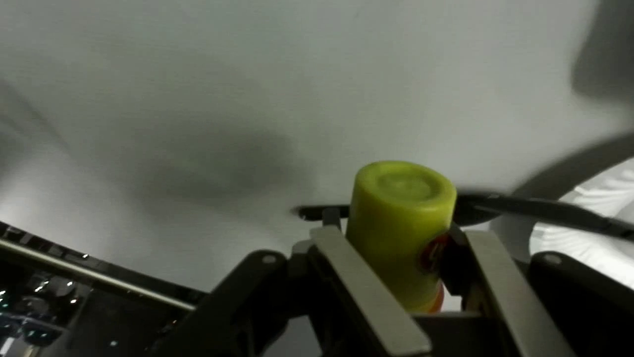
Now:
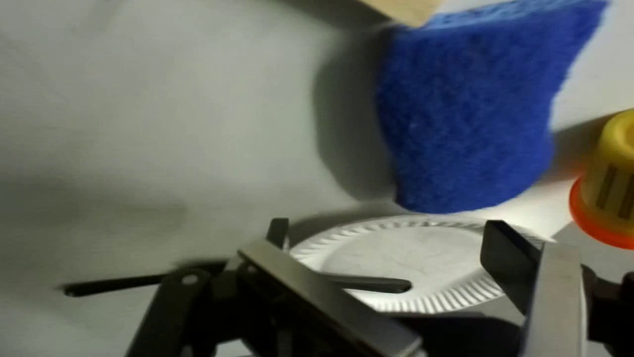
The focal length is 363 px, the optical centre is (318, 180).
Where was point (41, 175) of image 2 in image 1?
[338, 41]
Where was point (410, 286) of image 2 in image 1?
out of view
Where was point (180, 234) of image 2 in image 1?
[447, 141]
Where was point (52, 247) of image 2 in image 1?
[306, 152]
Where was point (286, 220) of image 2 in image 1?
on the gripper
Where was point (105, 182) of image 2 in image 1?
[401, 50]
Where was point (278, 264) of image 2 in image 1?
on the gripper
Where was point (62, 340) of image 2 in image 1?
hidden
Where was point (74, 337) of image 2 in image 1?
hidden
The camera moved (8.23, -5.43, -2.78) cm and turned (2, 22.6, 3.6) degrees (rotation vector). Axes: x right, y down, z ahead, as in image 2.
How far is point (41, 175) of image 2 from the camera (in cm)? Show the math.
In image 1: (338, 41)
Lens distortion: small
With the camera's turn undone = (338, 41) rotated by (-2, -22.6, -3.6) degrees = (181, 51)
Disparity in x = 181 - 41 = 140 px
Pixels from centre = 181 - 318 = -137 px
Depth = (focal length · move right - pixels from centre · move ahead) / disparity = (363 · 8.23 - (-137) · (-2.78)) / 140 = (2987.49 - 380.86) / 140 = 2606.63 / 140 = 18.6 cm
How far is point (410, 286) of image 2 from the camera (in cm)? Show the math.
In image 1: out of view, so can't triangulate
Depth ≈ 37.3 cm
